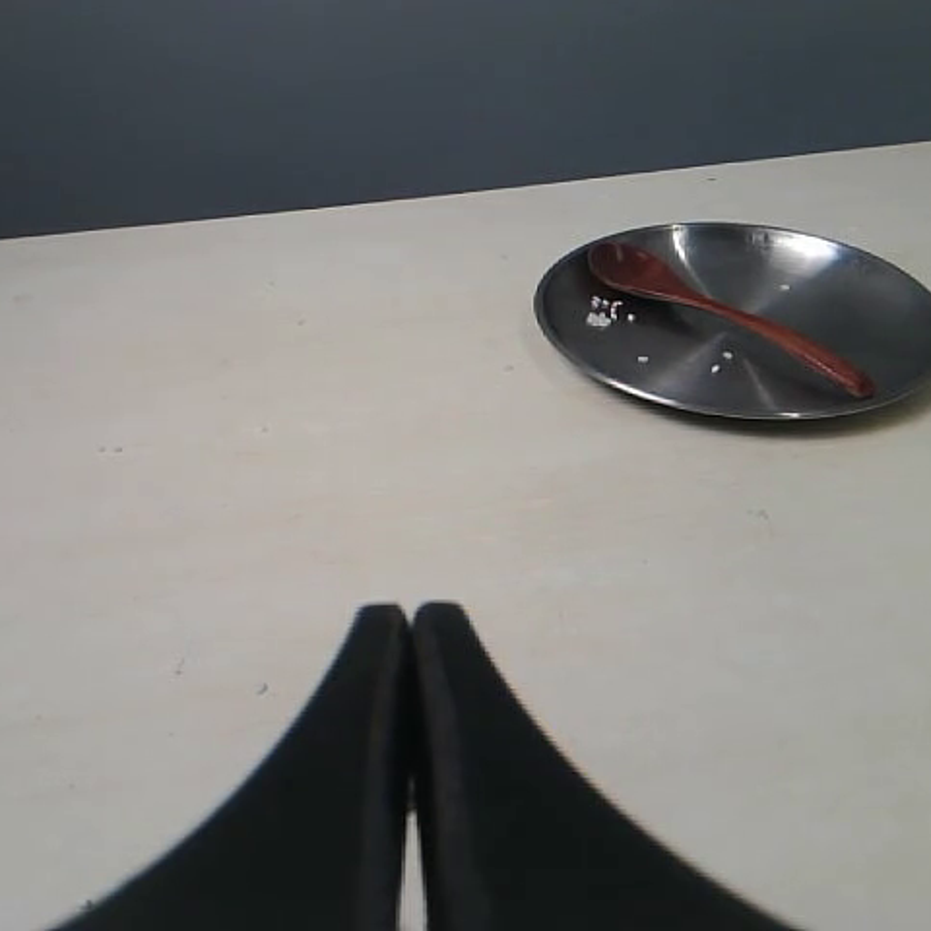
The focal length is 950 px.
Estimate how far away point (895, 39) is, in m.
0.84
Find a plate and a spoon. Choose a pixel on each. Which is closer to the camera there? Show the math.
Plate: pixel (666, 353), depth ≈ 47.3 cm
Spoon: pixel (623, 266), depth ≈ 52.8 cm
Compare the depths: 47.3 < 52.8
Answer: plate
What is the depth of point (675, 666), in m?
0.32
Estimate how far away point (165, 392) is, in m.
0.47
